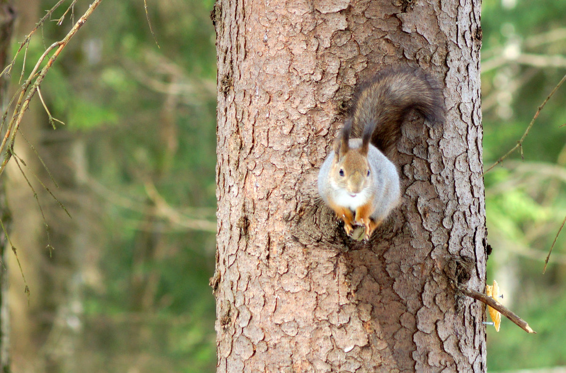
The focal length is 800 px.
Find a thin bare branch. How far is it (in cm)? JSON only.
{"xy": [495, 307], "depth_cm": 87.3}
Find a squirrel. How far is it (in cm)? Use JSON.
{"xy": [373, 163], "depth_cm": 95.6}
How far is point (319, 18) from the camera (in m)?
0.94
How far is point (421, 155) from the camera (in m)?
0.95
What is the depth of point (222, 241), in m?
1.00
